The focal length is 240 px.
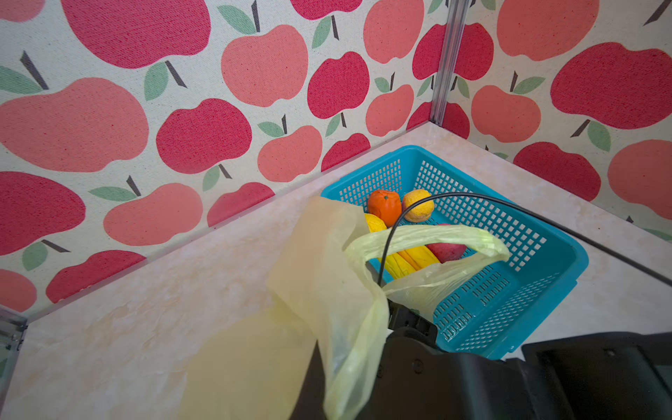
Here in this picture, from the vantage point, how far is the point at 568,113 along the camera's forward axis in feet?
1.746

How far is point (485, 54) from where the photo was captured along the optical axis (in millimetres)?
630

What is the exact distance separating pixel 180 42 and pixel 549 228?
662 millimetres

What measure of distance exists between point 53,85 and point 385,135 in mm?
731

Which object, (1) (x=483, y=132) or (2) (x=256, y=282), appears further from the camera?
(1) (x=483, y=132)

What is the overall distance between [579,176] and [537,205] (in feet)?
0.513

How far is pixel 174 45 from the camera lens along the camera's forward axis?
40.2 centimetres

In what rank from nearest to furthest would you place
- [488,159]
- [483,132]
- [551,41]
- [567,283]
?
[567,283] < [551,41] < [488,159] < [483,132]

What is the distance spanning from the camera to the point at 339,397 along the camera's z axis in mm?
71

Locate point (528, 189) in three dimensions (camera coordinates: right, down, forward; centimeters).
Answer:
(46.3, -3.4, 55.2)

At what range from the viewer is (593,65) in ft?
1.543

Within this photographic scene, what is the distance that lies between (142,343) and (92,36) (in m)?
0.471

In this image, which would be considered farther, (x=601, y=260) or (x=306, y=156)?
(x=306, y=156)

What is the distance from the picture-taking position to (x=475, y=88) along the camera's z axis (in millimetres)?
689

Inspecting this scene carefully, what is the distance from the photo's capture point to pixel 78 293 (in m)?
0.518

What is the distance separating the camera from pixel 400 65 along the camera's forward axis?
2.170 feet

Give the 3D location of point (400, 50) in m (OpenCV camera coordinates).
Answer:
(0.187, -0.389, 0.634)

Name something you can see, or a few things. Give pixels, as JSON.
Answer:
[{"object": "turquoise perforated basket", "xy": [527, 291]}]
